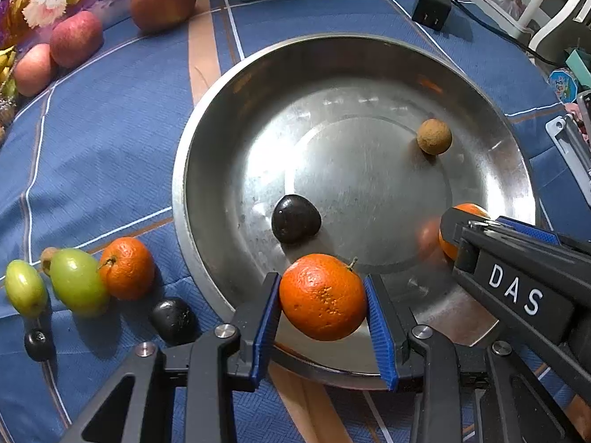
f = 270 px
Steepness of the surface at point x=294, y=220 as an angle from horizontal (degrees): 17°
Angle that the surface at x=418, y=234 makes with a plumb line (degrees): 88°
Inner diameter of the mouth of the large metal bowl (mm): 211 millimeters
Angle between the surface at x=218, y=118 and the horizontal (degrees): 56°
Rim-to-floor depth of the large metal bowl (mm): 29 millimeters
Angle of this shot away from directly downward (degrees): 16°
